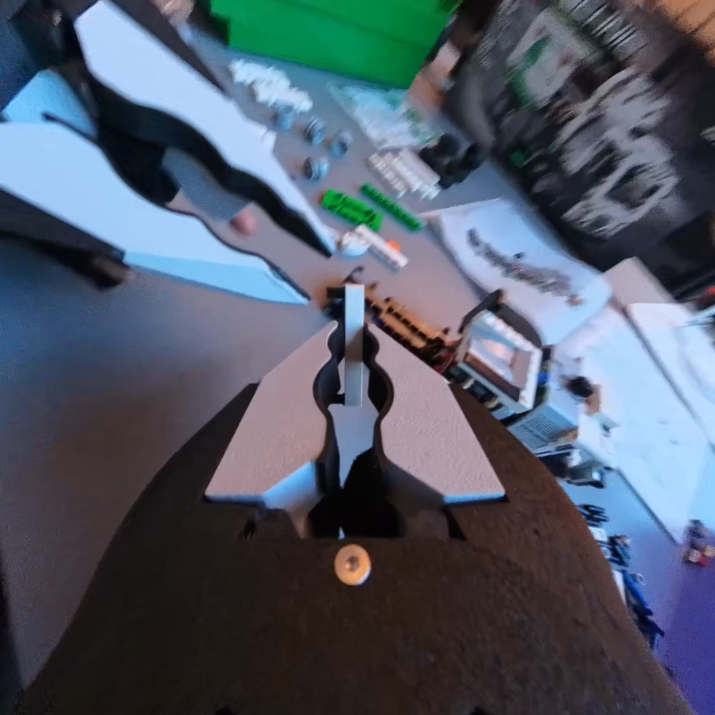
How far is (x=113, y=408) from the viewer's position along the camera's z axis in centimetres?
15.1

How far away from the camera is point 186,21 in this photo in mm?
317

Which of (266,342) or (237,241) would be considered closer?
(266,342)

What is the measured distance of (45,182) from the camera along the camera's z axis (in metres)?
0.087

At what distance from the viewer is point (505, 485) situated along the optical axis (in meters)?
0.066

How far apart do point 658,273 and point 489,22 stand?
1.125 m

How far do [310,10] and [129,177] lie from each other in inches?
14.04

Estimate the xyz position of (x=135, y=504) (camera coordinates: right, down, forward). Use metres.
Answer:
(-0.047, 0.031, 0.063)

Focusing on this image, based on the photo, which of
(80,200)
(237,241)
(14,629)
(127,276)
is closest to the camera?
(80,200)

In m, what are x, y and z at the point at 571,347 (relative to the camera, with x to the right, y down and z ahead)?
(0.218, -0.010, 0.306)

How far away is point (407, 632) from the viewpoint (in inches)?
1.67

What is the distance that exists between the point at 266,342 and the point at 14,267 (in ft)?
0.443

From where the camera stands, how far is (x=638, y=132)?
13.43 inches

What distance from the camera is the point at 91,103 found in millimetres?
102

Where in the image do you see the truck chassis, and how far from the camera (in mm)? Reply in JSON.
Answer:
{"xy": [402, 325], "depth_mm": 222}

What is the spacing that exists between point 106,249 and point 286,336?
116 millimetres

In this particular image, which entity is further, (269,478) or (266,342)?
(266,342)

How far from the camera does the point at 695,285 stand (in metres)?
1.082
